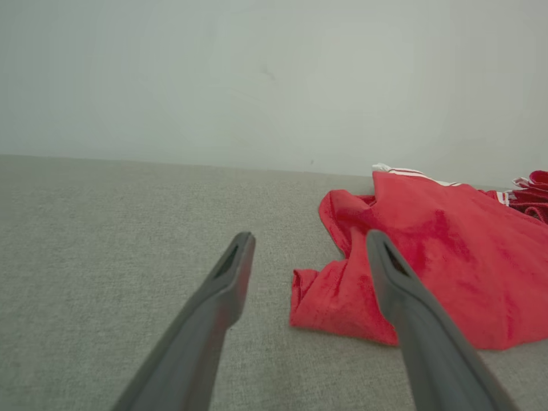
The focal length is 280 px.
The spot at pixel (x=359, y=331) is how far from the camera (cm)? ~16.5 centimeters.
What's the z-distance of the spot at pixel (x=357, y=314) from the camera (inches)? ~6.4 inches.
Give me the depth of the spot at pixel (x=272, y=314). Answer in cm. ~17.8 centimeters.
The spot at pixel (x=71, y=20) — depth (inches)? ~18.0 inches.
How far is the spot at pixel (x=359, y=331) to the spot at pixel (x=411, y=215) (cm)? ~10.5 centimeters.
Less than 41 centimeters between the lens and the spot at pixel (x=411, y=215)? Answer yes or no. Yes.
